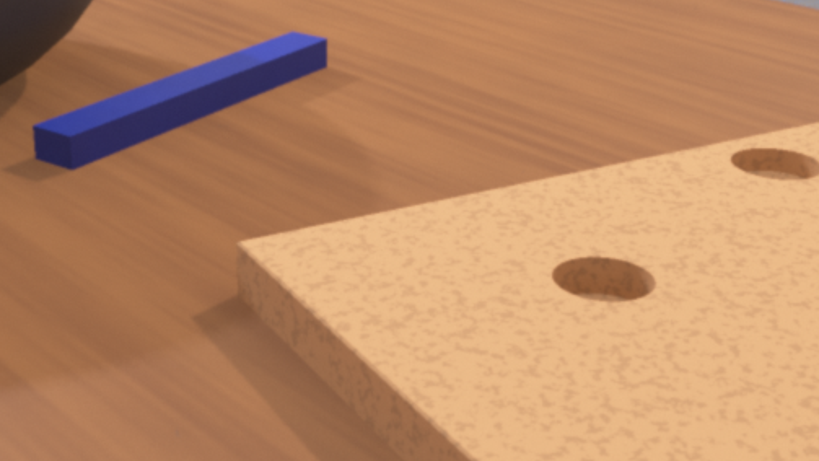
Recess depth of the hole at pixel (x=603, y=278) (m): 0.008
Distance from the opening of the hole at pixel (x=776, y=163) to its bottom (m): 0.006
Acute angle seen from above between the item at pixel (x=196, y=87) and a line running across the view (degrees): 57
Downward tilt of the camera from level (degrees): 24
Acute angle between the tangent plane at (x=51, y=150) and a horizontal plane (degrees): 90
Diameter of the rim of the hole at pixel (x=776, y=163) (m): 0.021
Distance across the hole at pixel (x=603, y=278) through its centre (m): 0.020
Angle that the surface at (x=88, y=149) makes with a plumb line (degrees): 0
